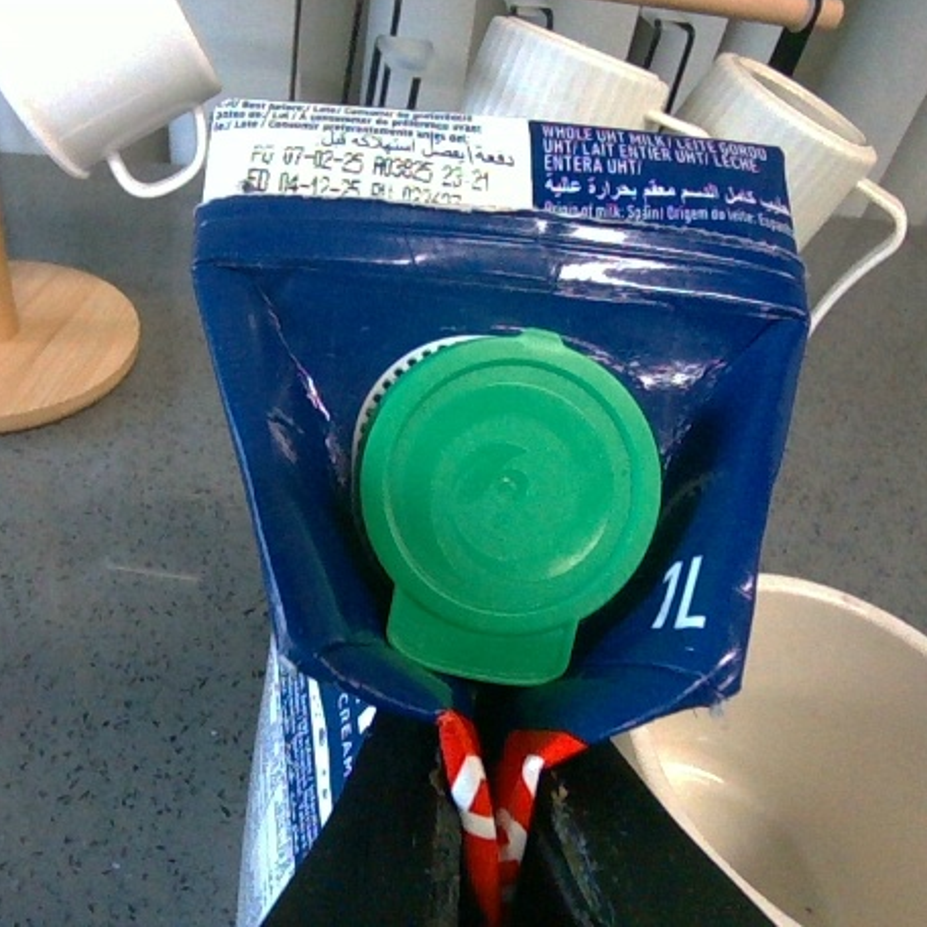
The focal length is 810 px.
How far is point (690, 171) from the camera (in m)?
0.091
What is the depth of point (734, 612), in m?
0.076
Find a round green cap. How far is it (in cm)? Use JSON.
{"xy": [509, 497], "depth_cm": 7.8}
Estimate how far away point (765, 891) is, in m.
0.227
